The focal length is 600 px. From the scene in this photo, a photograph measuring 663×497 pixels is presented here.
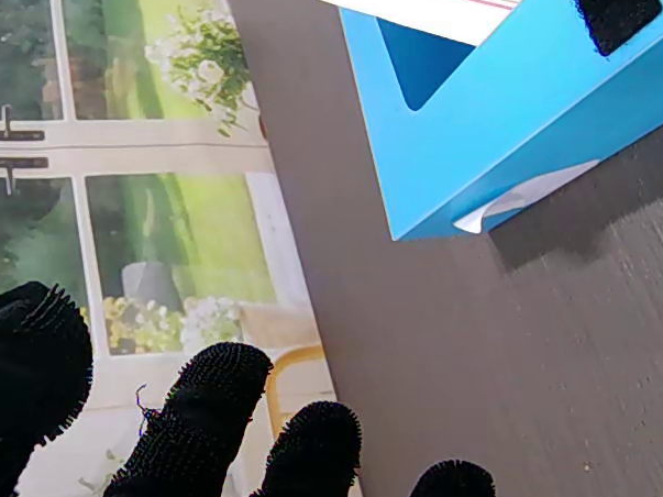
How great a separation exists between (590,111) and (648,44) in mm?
35

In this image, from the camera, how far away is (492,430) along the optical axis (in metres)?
0.362

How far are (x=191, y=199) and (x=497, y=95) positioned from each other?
0.388 m

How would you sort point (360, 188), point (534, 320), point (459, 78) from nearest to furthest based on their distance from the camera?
1. point (459, 78)
2. point (534, 320)
3. point (360, 188)

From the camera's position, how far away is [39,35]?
62.1 centimetres

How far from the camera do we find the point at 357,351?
50.4cm

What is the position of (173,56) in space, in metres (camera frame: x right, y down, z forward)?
(-0.182, -0.219, 0.686)

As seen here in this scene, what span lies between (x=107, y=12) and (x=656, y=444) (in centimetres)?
66.4

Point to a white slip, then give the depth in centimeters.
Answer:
[525, 199], 31.4 centimeters

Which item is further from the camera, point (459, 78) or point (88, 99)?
point (88, 99)

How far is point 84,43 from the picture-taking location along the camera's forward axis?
2.103 ft

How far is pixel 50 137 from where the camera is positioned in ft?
1.837

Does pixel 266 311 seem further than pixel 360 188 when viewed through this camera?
Yes

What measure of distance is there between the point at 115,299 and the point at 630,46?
16.21 inches

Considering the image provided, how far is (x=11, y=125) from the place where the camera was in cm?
54.8

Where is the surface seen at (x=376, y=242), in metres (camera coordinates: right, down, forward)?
(0.030, -0.003, 0.465)

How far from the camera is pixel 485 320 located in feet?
1.193

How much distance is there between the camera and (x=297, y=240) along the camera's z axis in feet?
1.982
